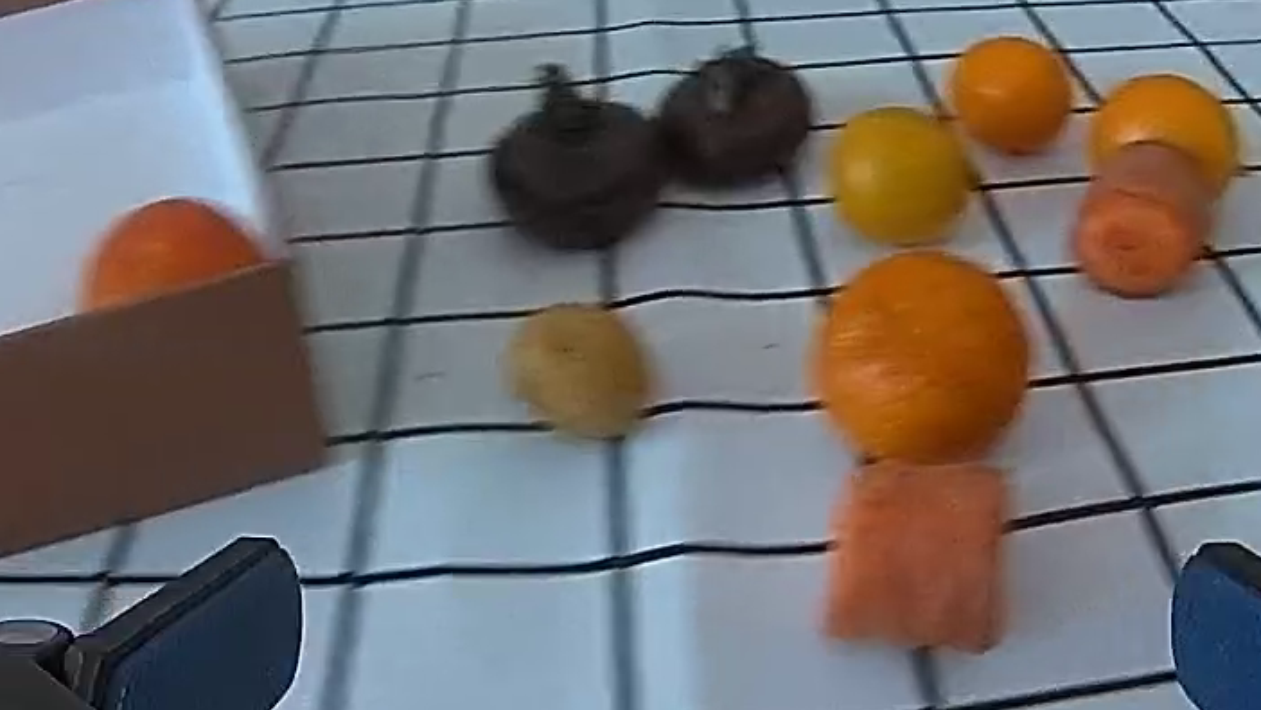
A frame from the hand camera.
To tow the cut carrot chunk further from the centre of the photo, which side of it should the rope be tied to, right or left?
right
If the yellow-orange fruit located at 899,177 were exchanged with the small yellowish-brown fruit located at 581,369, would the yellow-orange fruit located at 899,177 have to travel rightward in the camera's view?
no
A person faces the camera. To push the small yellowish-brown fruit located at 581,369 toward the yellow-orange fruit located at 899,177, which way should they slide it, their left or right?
left
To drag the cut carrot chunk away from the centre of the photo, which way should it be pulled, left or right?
right
